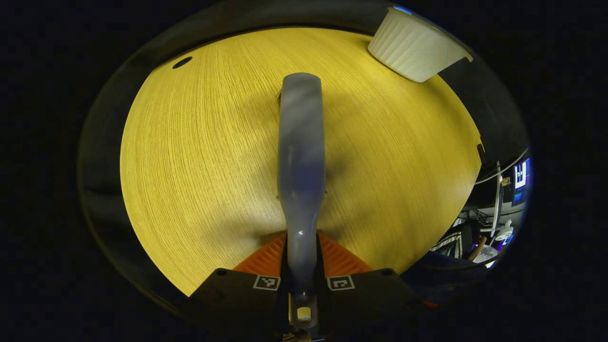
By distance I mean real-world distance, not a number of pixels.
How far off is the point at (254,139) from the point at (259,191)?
5.6 centimeters
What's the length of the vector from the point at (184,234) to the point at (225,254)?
5.5 centimeters
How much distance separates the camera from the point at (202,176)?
12.7 centimeters
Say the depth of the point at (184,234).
11.9 centimeters
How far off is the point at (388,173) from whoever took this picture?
15.4 centimeters
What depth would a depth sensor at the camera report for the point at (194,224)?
12.3 centimeters
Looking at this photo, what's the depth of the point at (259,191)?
13.5 centimeters
